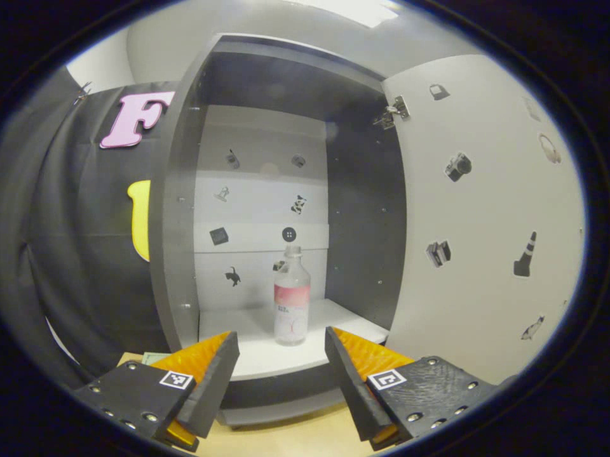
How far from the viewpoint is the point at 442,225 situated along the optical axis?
0.887 ft

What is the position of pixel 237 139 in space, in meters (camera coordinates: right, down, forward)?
(-0.178, -0.279, 0.486)

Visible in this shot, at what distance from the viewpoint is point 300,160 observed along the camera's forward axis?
0.574 m

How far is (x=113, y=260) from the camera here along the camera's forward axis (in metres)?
0.443

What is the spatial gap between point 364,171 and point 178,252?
431 mm

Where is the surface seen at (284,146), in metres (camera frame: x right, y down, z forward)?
(-0.053, -0.273, 0.550)

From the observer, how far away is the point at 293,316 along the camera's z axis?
0.313 metres

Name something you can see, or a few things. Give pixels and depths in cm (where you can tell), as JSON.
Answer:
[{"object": "shelf", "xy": [257, 346], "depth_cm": 31.4}, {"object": "cabinet door", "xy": [486, 209]}, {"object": "bottle", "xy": [291, 296], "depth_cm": 30.9}]

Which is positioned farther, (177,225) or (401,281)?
(401,281)

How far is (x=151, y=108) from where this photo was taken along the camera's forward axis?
1.654 feet

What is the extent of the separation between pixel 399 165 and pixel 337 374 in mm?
390

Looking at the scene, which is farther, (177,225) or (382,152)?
(382,152)

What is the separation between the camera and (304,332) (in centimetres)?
32.9

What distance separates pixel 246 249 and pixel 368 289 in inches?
12.69

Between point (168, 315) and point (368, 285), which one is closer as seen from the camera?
point (168, 315)

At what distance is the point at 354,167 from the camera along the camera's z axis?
0.489 meters

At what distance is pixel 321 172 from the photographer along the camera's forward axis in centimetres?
60.4

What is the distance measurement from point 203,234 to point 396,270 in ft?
1.449
